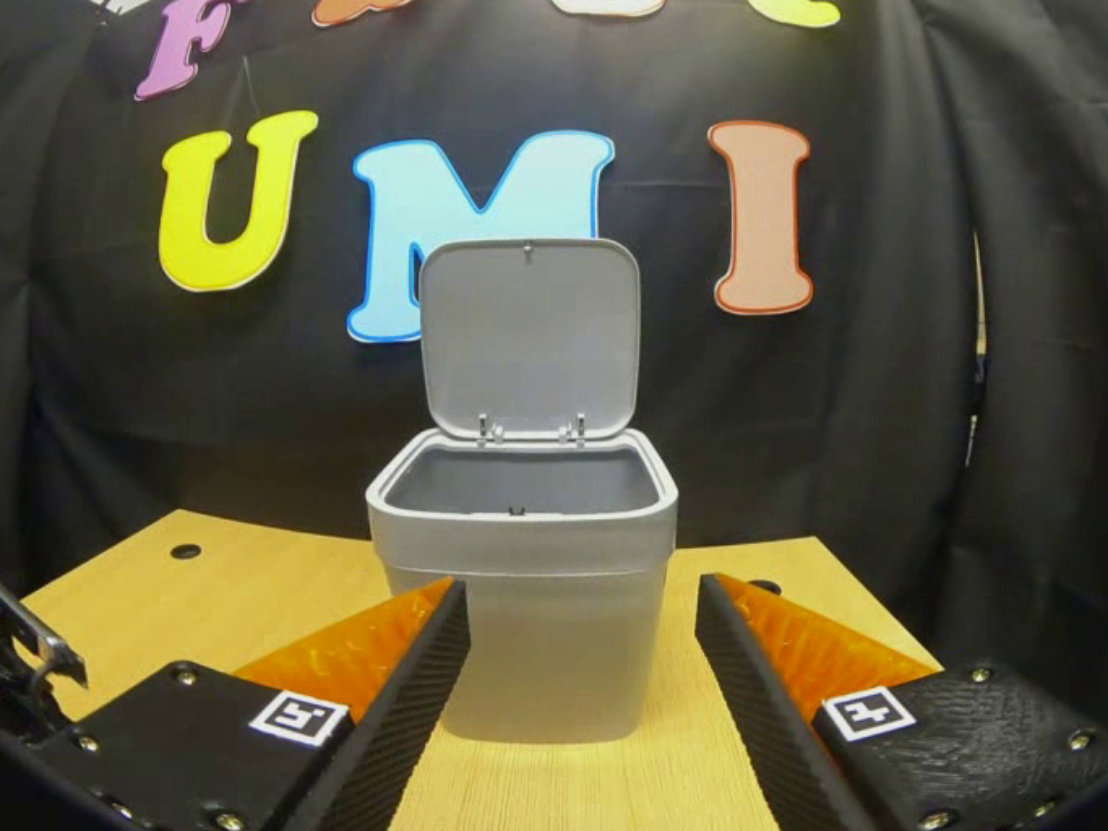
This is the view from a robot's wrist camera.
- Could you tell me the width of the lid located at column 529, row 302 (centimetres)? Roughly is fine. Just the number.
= 19
